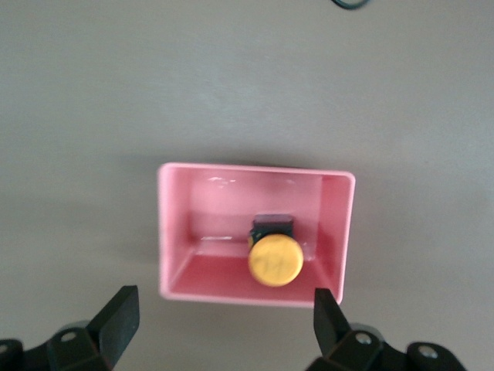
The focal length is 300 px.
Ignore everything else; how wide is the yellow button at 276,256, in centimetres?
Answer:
The yellow button at 276,256: about 4.0 centimetres.
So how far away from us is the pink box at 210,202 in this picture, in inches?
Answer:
Around 11.7 inches.
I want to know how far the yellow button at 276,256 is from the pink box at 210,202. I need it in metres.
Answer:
~0.103 metres
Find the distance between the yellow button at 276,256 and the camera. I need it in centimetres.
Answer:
Around 22.1 centimetres.
